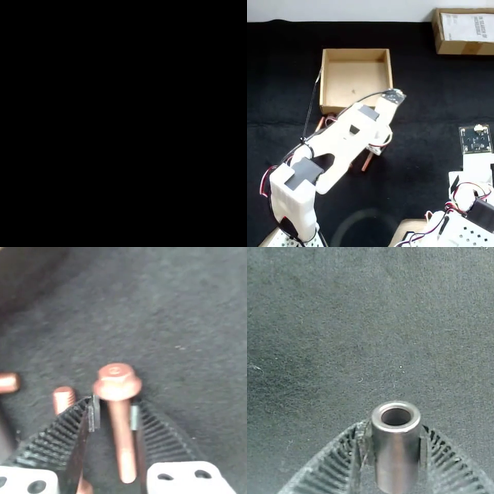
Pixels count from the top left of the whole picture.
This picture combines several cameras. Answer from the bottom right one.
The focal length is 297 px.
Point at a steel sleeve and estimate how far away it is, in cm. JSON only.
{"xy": [395, 460], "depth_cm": 11.8}
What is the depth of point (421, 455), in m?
0.122
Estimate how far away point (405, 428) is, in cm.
11.2
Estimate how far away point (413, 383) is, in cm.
22.1
